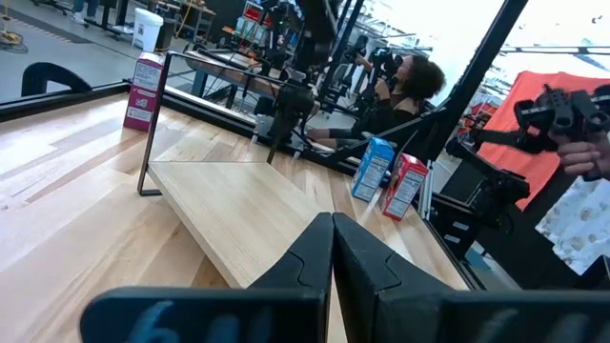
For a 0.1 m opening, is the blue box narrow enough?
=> Yes.
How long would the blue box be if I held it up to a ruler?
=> 0.135 m.
